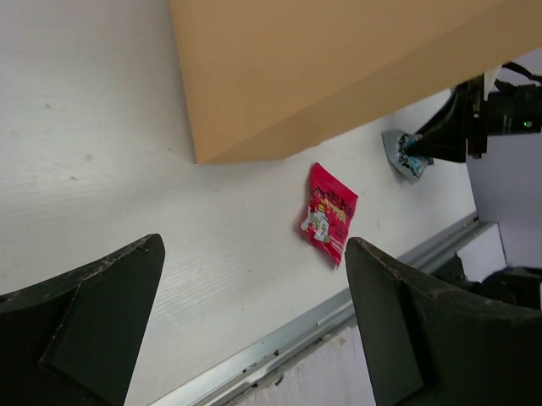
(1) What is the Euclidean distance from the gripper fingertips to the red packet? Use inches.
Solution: The red packet sits 10.4in from the gripper's fingertips.
